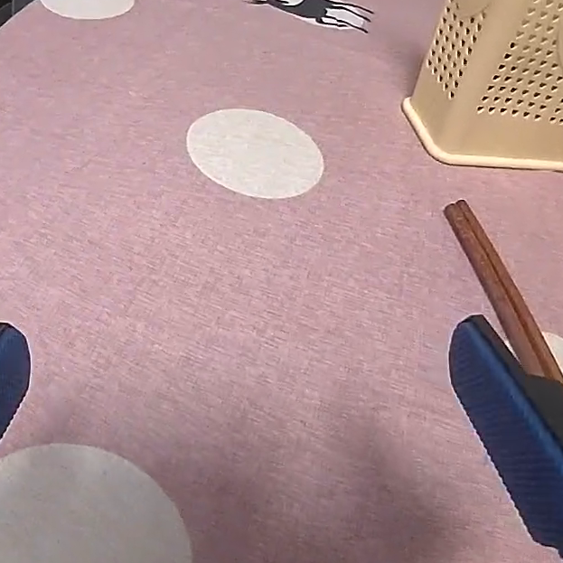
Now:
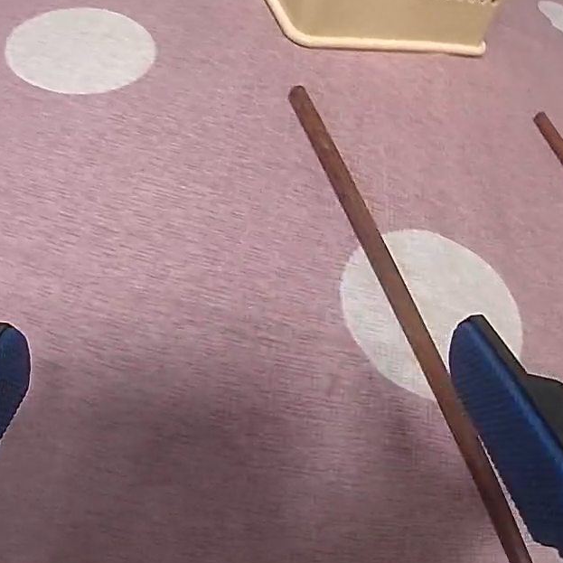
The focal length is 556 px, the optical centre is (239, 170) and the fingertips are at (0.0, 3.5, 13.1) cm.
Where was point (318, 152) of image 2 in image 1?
[474, 265]
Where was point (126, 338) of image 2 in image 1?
[336, 421]
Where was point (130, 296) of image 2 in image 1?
[335, 386]
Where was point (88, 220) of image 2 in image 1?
[291, 318]
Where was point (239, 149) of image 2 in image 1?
[405, 259]
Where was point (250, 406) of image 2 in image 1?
[431, 475]
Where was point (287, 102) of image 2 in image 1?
[442, 217]
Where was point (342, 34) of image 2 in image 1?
[477, 153]
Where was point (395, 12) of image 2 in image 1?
[520, 135]
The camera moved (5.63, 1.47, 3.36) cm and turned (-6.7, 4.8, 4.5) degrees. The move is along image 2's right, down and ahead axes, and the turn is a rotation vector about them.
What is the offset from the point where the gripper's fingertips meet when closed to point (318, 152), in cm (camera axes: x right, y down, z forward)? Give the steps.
In image 1: (474, 265)
Lens distortion: too large to triangulate
Estimated depth ≈ 22.1 cm
Right of the camera = (x − centre x) × depth / focal length = (318 − 239) × 22.1 / 556 = 3.1 cm
Down from the camera = (y − centre y) × depth / focal length = (152 − 170) × 22.1 / 556 = -0.7 cm
From the fingertips = (right, down, depth) − fingertips = (3.1, -0.7, 22.1) − (0.0, 3.5, 13.1) = (3.1, -4.2, 9.0) cm
Would the fingertips close on that exact spot? no
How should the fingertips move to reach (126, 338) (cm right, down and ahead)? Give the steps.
In image 1: (336, 421)
Lens distortion: too large to triangulate
Estimated depth ≈ 15.4 cm
Right of the camera ≈ -3.3 cm
Down from the camera ≈ 4.9 cm
From the fingertips = (right, down, depth) − fingertips = (-3.3, 4.9, 15.4) − (0.0, 3.5, 13.1) = (-3.3, 1.4, 2.3) cm
Would the fingertips close on that exact spot? no
